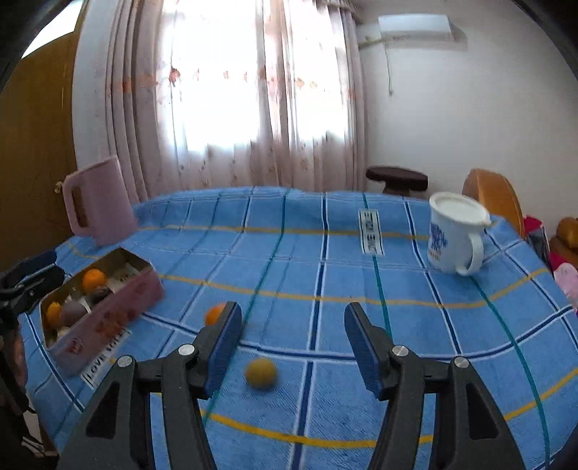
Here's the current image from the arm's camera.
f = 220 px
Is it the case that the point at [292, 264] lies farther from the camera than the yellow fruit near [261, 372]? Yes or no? yes
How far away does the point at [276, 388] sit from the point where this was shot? 15.8 centimetres
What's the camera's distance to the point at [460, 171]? 165.3 centimetres
